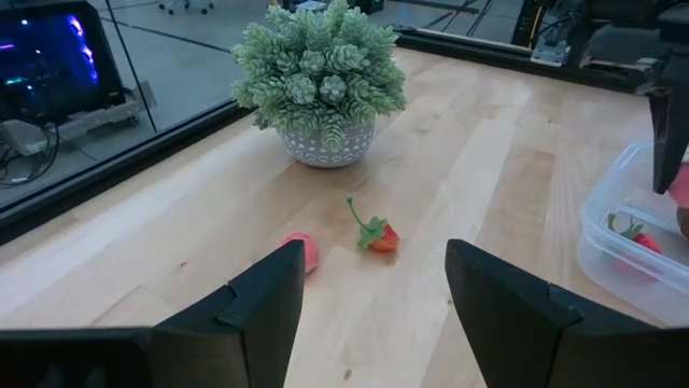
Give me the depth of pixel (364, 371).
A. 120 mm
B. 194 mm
B. 194 mm
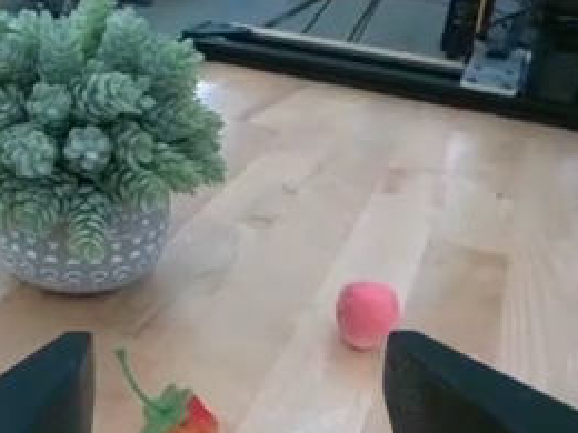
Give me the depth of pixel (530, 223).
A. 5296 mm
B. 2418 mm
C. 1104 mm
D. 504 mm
D. 504 mm
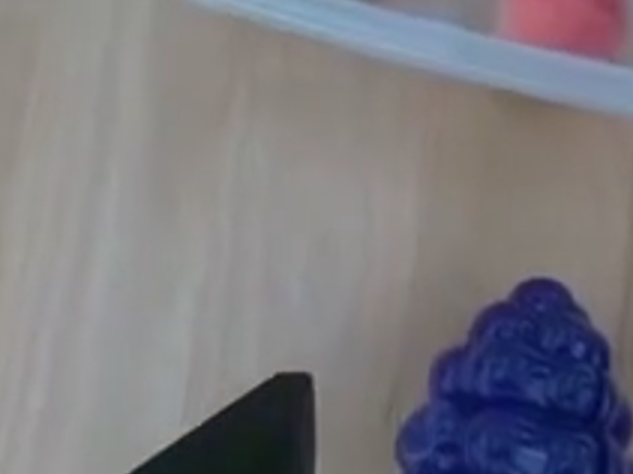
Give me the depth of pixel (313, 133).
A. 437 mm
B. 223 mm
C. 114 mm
B. 223 mm
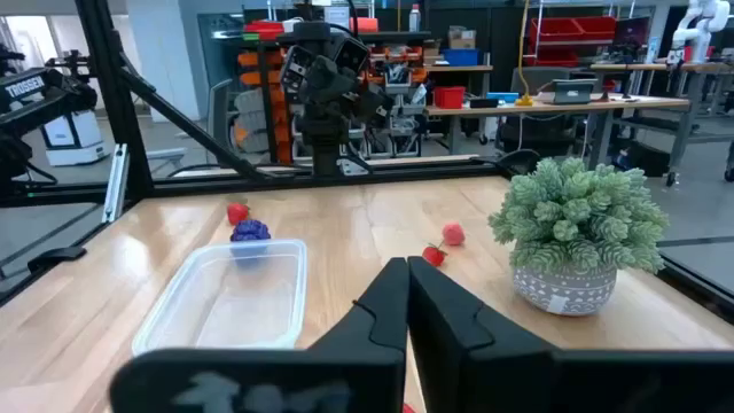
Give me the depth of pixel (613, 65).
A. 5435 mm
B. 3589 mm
B. 3589 mm
